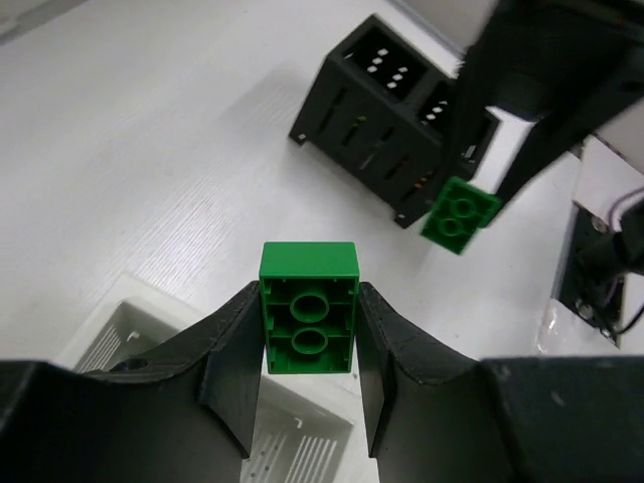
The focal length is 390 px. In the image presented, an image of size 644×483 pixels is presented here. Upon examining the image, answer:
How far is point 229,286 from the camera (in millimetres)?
392

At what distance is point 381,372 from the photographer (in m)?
0.079

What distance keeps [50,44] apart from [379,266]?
17.02 inches

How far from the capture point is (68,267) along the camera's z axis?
34.6cm

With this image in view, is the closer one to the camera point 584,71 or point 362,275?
point 584,71

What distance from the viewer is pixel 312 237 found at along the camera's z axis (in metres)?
0.447

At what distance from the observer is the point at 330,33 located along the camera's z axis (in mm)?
584

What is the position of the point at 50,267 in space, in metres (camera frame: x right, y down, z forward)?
(-0.240, 0.018, 0.341)

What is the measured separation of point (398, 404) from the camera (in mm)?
61

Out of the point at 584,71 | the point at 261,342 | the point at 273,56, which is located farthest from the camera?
the point at 273,56

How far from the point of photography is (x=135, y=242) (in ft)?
1.229

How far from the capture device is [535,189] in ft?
2.062

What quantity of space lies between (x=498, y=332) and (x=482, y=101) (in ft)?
1.206

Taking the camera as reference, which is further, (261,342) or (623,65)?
(623,65)

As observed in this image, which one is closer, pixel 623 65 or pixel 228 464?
pixel 228 464

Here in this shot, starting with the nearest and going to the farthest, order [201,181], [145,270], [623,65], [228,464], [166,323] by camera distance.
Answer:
1. [228,464]
2. [623,65]
3. [166,323]
4. [145,270]
5. [201,181]

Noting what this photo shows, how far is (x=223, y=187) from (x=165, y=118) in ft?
0.337

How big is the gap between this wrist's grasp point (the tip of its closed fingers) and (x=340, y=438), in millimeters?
161

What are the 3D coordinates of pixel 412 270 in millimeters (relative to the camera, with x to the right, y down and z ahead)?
(106, 28, 482)

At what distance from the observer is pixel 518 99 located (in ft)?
0.776

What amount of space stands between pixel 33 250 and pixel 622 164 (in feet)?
3.035

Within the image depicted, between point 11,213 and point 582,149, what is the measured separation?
2.822 ft

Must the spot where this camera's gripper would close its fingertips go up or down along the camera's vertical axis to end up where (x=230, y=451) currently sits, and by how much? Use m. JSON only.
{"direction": "down", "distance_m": 0.033}

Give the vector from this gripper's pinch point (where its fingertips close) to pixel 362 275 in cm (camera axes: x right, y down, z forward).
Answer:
(4.9, 1.6, 30.4)

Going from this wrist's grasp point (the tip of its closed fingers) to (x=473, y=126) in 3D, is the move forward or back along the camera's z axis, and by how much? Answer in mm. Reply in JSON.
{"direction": "forward", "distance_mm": 71}

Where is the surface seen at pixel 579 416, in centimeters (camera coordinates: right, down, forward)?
(2.0, 1.3, 3.1)

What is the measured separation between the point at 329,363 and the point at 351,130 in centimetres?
32.5
